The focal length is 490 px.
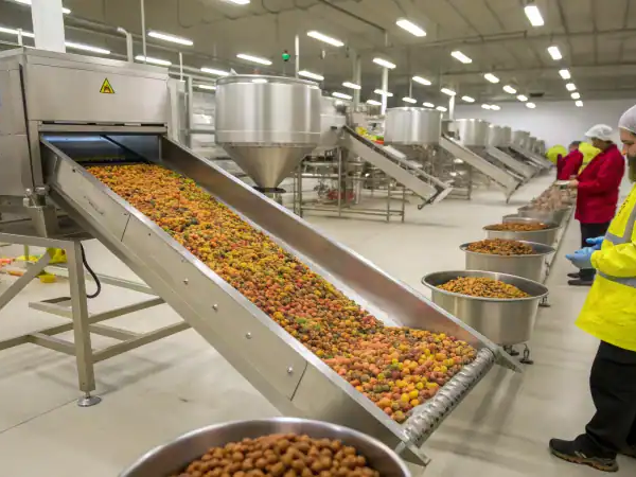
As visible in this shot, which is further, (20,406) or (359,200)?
(359,200)

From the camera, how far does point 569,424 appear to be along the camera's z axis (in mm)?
2423

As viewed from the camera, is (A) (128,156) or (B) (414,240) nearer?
(A) (128,156)

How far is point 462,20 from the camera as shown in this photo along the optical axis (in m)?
10.7

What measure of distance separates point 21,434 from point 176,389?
738mm

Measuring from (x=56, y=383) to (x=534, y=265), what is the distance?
122 inches

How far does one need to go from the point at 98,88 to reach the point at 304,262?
148 cm

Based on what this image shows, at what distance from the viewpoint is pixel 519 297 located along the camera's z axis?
2.67 metres

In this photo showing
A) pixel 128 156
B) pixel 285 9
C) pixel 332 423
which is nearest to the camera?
pixel 332 423

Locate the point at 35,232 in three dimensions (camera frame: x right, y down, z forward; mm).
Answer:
(-1511, -32, 2712)

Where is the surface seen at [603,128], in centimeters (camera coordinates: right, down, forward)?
(253, -97, 427)

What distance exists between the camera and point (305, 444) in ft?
4.49

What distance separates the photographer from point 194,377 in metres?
2.94

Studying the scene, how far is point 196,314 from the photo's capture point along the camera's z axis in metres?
1.99

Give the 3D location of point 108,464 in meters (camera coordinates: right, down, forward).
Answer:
(-0.89, 0.96, 2.14)

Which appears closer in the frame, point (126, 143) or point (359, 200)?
point (126, 143)

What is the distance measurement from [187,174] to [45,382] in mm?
1500

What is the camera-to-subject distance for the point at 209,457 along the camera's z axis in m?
1.38

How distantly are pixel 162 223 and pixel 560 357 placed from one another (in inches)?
103

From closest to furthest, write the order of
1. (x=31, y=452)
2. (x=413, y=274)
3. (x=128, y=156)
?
(x=31, y=452), (x=128, y=156), (x=413, y=274)

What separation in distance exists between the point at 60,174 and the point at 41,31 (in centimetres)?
157

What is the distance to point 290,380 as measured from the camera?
167 centimetres

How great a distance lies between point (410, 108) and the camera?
894cm
